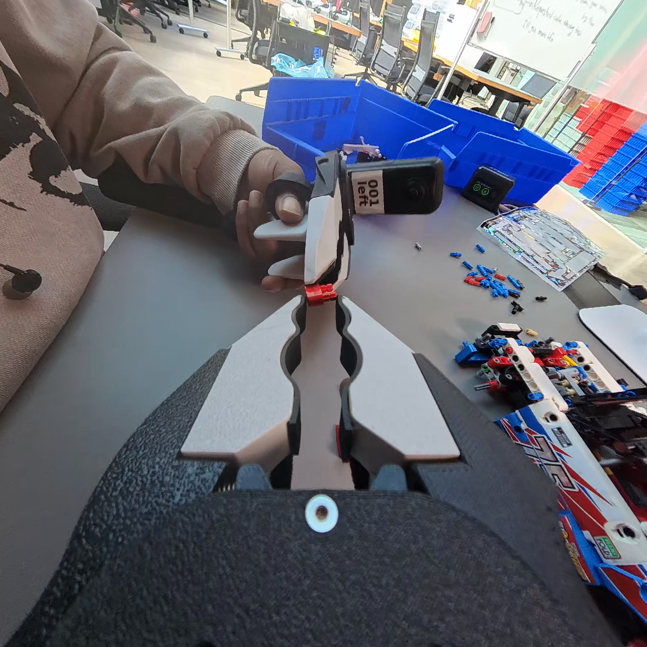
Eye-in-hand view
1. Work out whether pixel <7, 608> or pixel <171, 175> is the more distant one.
pixel <171, 175>
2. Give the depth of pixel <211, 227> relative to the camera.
approximately 29.8 cm
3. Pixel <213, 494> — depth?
approximately 5.2 cm
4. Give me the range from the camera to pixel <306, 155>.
approximately 38.6 cm
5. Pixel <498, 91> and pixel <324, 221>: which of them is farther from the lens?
pixel <498, 91>
